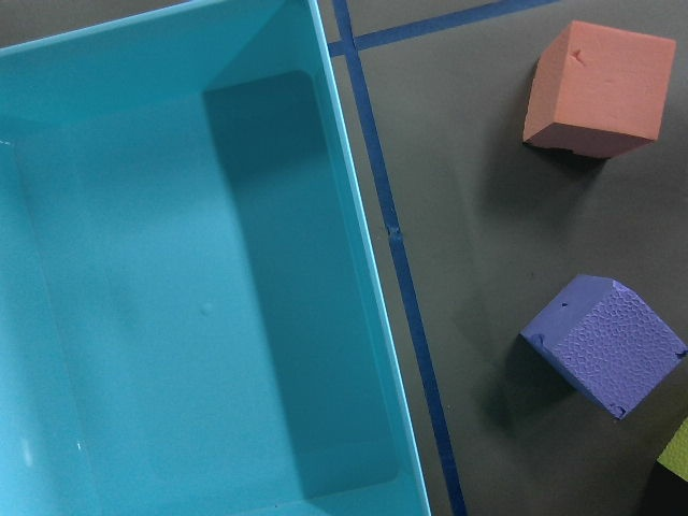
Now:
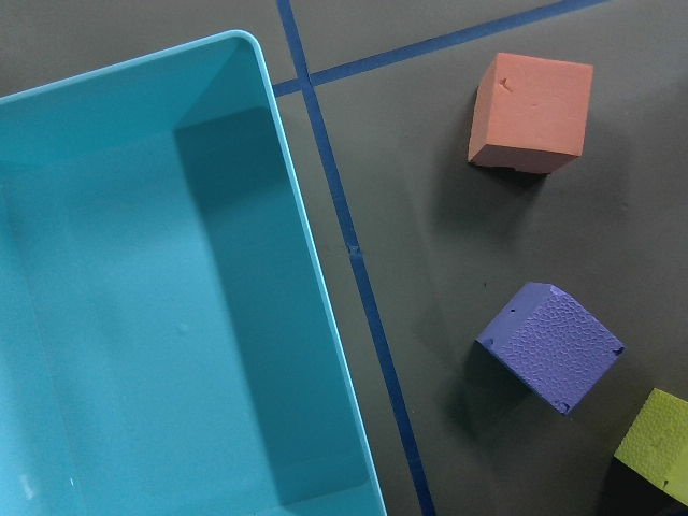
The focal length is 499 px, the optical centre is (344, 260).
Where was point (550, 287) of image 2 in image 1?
[612, 282]
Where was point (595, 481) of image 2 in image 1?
[635, 485]
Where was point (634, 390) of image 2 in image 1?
[683, 394]
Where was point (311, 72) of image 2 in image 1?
[355, 35]
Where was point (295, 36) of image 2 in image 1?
out of view
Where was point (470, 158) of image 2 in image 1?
[526, 137]
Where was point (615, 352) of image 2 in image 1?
[678, 355]
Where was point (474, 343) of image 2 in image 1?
[518, 337]
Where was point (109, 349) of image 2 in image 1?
[125, 328]
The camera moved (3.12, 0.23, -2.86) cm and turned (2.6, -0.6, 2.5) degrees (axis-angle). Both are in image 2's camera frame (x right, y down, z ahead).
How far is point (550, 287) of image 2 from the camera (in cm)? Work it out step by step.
Same point in image 1: (612, 282)
Lens distortion: small
Without the rotation = (612, 282) rotated by (-2.6, 0.6, -2.5) degrees = (621, 293)
Disparity in x = 621 - 550 = 71 px
Pixels from centre = 621 - 344 = 277 px
Depth = (focal length × move right - pixels from centre × move ahead) / disparity = (499 × 3.12 - 277 × (-2.86)) / 71 = (1556.88 - (-792.22)) / 71 = 2349.1 / 71 = 33.1 cm
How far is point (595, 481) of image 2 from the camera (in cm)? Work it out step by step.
Same point in image 1: (635, 485)
Lens distortion: small
Without the rotation = (635, 485) rotated by (-2.6, 0.6, -2.5) degrees = (659, 501)
Disparity in x = 659 - 595 = 64 px
Pixels from centre = 659 - 344 = 315 px
Depth = (focal length × move right - pixels from centre × move ahead) / disparity = (499 × 3.12 - 315 × (-2.86)) / 64 = (1556.88 - (-900.9)) / 64 = 2457.78 / 64 = 38.4 cm
